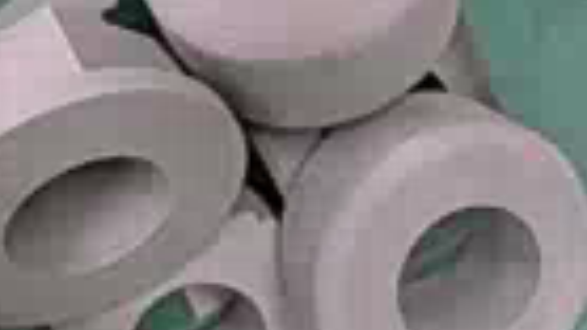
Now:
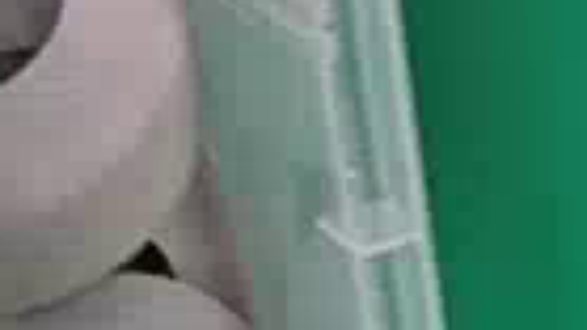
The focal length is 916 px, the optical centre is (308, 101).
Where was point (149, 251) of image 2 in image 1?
[430, 79]
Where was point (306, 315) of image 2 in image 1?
[565, 78]
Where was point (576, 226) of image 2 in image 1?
out of view
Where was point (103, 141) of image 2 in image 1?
out of view
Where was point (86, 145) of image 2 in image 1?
out of view
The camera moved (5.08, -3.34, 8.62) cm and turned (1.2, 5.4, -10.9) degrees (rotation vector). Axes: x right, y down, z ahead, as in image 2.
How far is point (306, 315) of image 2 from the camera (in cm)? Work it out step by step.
In image 1: (565, 78)
Lens distortion: small
With the camera's turn undone = (565, 78) rotated by (-1.2, -5.4, 10.9) degrees = (472, 137)
Shift in y = 137 - 315 = -178 px
Pixels from centre = 137 - 101 = 36 px
Depth = (focal length × move down - pixels from centre × move ahead) / shift = (916 × (-3.34) - 36 × 8.62) / (-178) = (-3059.44 - 310.32) / (-178) = -3369.76 / (-178) = 18.9 cm
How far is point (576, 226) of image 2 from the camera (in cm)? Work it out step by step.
In image 1: out of view, so can't triangulate
Depth by eye ≈ 35.3 cm
